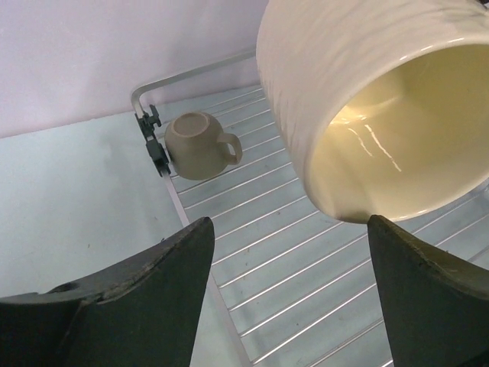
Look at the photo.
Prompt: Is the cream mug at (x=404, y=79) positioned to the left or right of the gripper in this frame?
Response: right

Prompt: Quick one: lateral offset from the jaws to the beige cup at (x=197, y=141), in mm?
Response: left by 95

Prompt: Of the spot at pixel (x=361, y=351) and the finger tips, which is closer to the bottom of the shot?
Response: the spot at pixel (x=361, y=351)

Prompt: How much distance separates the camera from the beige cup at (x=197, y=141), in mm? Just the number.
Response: 334

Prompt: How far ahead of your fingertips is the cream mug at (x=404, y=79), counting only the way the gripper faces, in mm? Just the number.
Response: 61

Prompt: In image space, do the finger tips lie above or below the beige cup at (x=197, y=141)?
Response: below

